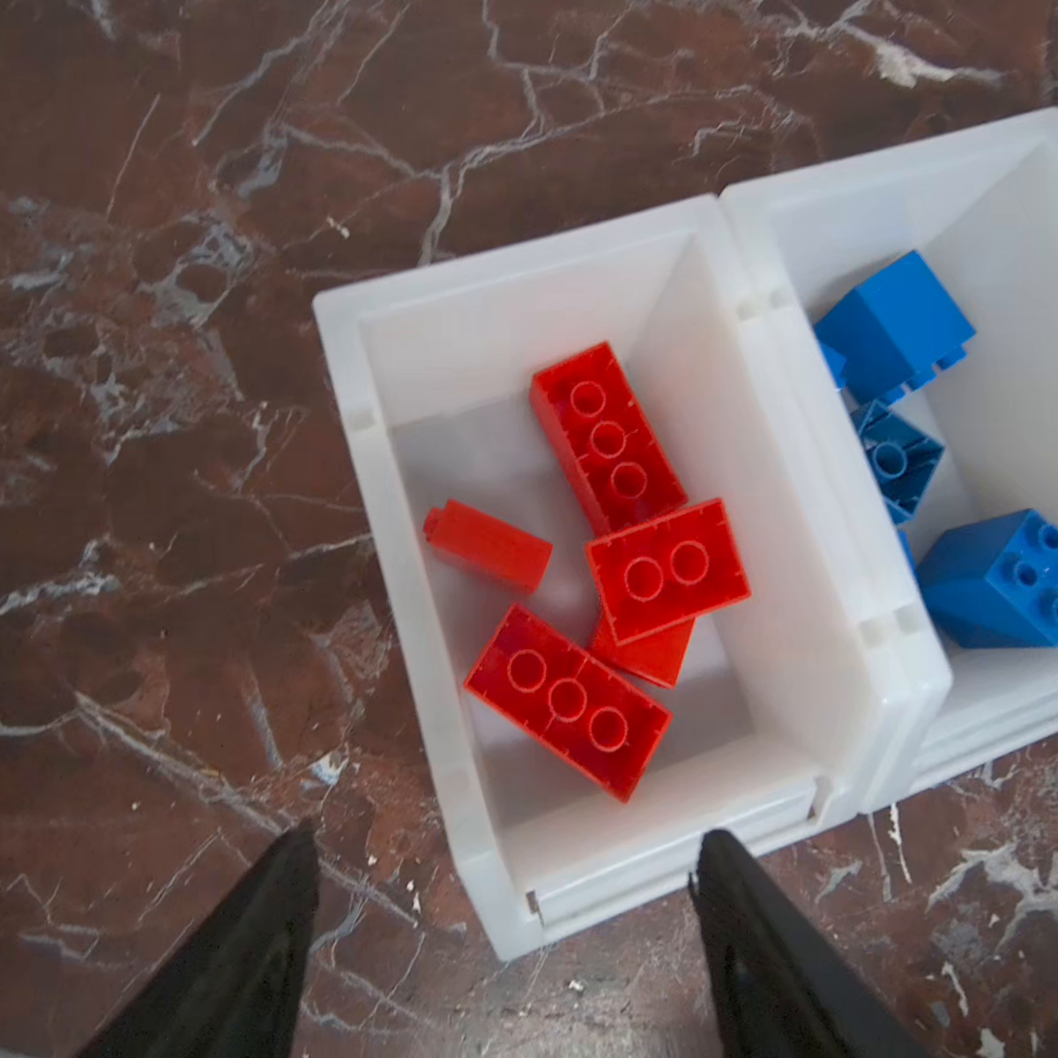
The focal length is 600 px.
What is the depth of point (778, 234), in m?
0.185
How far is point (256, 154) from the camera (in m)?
0.256
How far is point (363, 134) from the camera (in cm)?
26.2
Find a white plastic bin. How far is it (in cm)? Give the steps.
Pixel: (818, 674)
Edges: (398, 629), (877, 507)
Size in pixels = sqrt((877 - 398)^2 + (629 - 507)^2) = 494 px
Physical size: about 12.8 cm
Distance = focal length * physical size / size in pixels = 600 * 12.8 / 494 = 15.5 cm
